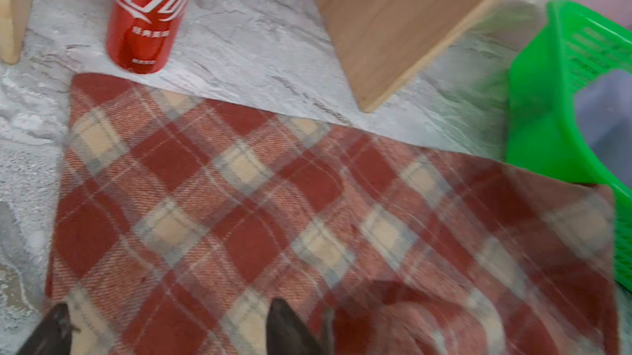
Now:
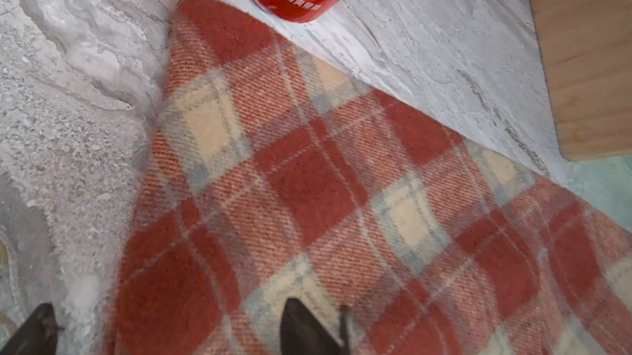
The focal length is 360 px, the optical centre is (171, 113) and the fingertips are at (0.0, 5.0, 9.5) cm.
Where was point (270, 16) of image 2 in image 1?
[131, 73]
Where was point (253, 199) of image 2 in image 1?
[132, 172]
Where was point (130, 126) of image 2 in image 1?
[52, 151]
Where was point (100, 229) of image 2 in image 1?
[41, 206]
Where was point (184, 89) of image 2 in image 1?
[78, 122]
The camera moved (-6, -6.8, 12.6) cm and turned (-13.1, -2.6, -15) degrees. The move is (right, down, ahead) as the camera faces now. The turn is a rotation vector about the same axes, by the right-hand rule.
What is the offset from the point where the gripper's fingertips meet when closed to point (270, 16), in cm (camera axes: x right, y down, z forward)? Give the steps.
In image 1: (131, 73)
Lens distortion: small
With the camera's turn undone = (131, 73) rotated by (13.1, 2.6, 15) degrees = (169, -20)
Parallax in x = 169 − 270 = -101 px
Pixels from centre = 169 − 171 = -2 px
Depth = (focal length × move right − pixels from centre × move ahead) / parallax = (360 × (-6) − (-2) × 12.6) / (-101) = (-2160 − (-25.2)) / (-101) = -2134.8 / (-101) = 21.1 cm
Right of the camera ≈ 5.8 cm
Down from the camera ≈ -5.4 cm
Offset = (right, down, depth) − fingertips = (5.8, -5.4, 21.1) − (0.0, 5.0, 9.5) = (5.8, -10.4, 11.6) cm
Would closing now pinch that exact spot? no
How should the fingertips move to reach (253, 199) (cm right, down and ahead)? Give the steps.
In image 1: (132, 172)
Lens distortion: small
With the camera's turn undone = (132, 172) rotated by (13.1, 2.6, 15) degrees = (146, 80)
Parallax in y = 80 − 199 = -119 px
Pixels from centre = 80 − 113 = -33 px
Depth = (focal length × move down − pixels from centre × move ahead) / parallax = (360 × (-6.8) − (-33) × 12.6) / (-119) = (-2448 − (-415.8)) / (-119) = -2032.2 / (-119) = 17.1 cm
Right of the camera ≈ 3.9 cm
Down from the camera ≈ 3.8 cm
Offset = (right, down, depth) − fingertips = (3.9, 3.8, 17.1) − (0.0, 5.0, 9.5) = (3.9, -1.2, 7.6) cm
Would closing now pinch that exact spot? no
